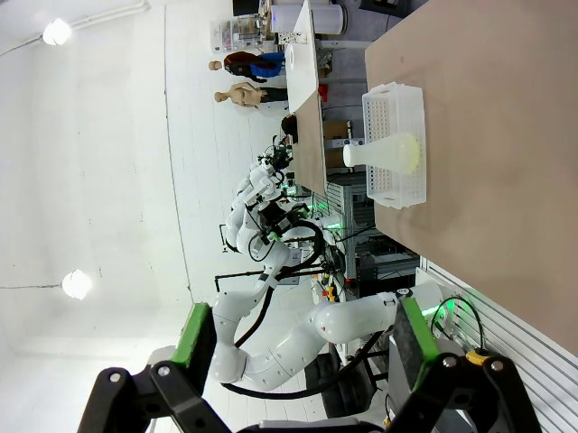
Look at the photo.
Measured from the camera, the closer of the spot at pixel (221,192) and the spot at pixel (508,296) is the spot at pixel (508,296).
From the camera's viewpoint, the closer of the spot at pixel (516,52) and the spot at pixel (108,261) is the spot at pixel (516,52).
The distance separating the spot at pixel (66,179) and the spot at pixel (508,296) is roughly 5.52 m.
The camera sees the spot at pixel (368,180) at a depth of 0.90 m.
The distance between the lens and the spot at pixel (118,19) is 3.87 m.
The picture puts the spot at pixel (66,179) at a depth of 4.29 m.
